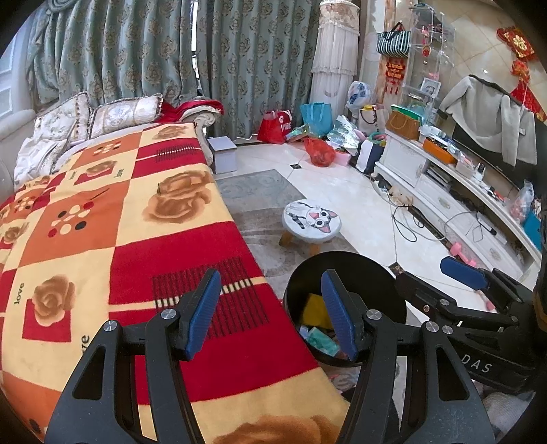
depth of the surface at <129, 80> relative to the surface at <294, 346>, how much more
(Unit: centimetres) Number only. 92.8
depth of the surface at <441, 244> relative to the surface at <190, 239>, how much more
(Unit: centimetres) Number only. 76.6
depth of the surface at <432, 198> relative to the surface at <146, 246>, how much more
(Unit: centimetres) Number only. 87.1
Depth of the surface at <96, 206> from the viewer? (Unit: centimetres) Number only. 38.2
